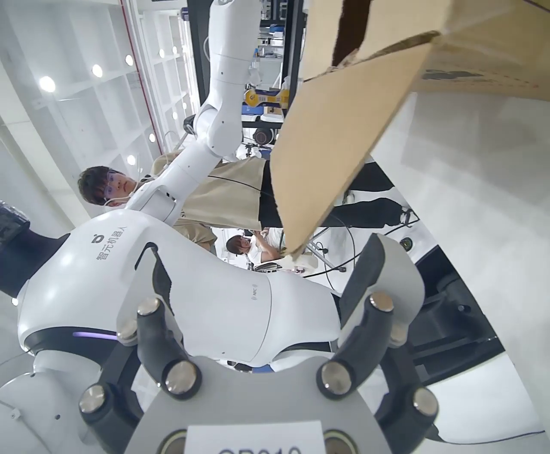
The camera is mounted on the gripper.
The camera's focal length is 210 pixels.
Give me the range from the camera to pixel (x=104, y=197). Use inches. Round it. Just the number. 39
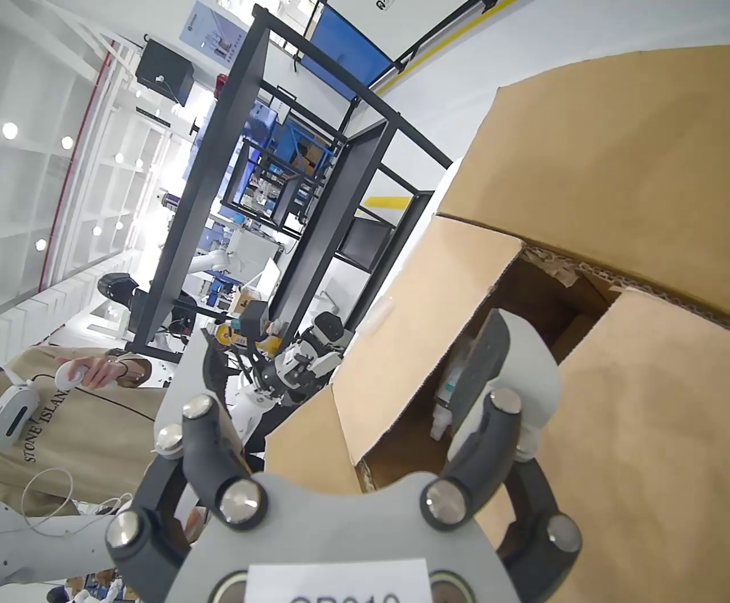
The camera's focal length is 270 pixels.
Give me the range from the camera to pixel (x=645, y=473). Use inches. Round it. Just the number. 4
